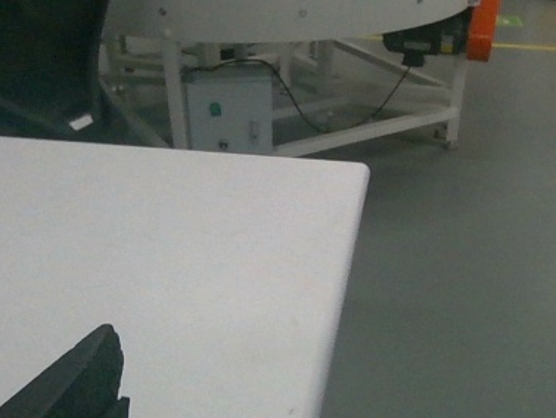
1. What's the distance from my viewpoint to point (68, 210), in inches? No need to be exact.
25
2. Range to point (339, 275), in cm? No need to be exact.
53
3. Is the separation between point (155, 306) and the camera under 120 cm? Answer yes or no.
yes
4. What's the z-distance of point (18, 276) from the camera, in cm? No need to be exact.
55
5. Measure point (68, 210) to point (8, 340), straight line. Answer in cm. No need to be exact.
19
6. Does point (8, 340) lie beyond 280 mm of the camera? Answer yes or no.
yes
